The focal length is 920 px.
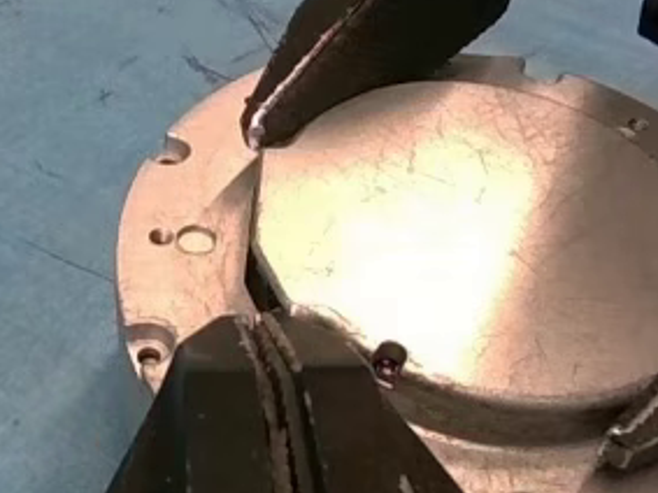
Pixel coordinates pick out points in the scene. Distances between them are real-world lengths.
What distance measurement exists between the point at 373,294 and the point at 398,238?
1.0 centimetres

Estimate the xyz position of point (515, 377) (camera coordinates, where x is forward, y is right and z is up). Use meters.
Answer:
(0.106, 0.020, -0.015)

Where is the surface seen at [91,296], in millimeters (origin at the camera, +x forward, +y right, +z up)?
(160, -42, -9)

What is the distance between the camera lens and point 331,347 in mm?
91

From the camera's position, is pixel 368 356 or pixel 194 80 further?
pixel 194 80

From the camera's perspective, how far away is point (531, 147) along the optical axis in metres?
0.13

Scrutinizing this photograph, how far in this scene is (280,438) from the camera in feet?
0.26

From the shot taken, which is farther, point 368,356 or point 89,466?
point 89,466

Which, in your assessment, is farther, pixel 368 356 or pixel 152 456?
pixel 368 356

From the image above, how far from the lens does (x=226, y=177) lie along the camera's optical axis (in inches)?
5.25

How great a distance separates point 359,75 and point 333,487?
77 mm

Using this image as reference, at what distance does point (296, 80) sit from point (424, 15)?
0.02 metres

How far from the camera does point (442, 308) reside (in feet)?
0.36

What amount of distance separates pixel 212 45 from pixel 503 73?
4.00 inches

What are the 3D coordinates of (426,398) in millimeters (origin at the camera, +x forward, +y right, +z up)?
(106, 11, -17)

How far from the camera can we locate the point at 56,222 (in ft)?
0.56

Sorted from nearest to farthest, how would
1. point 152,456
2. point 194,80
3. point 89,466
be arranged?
point 152,456, point 89,466, point 194,80

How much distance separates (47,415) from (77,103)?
8.8 cm

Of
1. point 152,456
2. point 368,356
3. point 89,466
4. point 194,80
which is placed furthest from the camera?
point 194,80

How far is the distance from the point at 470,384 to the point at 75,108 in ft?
0.42

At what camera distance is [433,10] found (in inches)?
5.43

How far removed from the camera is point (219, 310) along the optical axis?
11.6 centimetres

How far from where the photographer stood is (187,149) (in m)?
0.14
